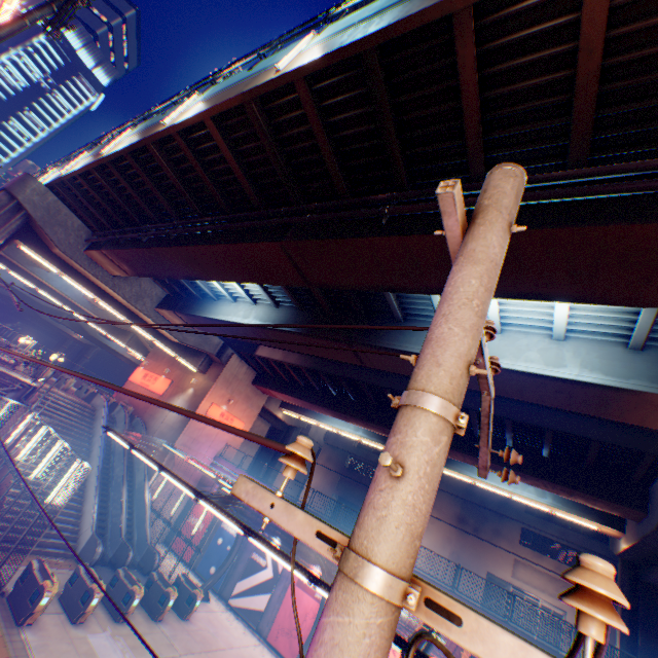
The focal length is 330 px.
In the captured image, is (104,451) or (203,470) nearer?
(203,470)

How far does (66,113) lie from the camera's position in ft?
251

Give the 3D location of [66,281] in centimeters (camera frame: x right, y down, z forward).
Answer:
(-2428, -442, 3041)

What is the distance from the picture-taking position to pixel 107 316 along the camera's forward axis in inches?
1316

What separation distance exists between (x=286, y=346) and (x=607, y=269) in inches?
556

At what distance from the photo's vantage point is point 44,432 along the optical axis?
18.0 m

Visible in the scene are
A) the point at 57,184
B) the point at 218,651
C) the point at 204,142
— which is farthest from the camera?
the point at 57,184

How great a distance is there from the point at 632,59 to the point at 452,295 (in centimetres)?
677

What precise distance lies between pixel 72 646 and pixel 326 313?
51.1ft

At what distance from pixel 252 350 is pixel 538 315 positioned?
22539 mm

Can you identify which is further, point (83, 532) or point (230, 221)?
point (83, 532)

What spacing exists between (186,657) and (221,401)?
652 inches

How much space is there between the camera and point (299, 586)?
19.7 meters

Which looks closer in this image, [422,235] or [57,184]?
[422,235]

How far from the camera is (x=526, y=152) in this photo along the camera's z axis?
6.69m

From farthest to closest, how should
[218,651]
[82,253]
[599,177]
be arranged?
1. [82,253]
2. [218,651]
3. [599,177]

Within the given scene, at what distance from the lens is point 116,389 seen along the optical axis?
2.43 metres

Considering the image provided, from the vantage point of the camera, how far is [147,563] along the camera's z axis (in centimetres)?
1975

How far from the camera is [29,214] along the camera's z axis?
17.7 meters

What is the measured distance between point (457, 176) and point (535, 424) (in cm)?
1363

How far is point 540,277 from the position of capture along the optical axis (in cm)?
698

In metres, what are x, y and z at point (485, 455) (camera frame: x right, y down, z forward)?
(1.53, 1.24, 3.20)

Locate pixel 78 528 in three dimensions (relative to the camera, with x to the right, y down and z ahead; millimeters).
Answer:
(-13899, 11102, 18266)
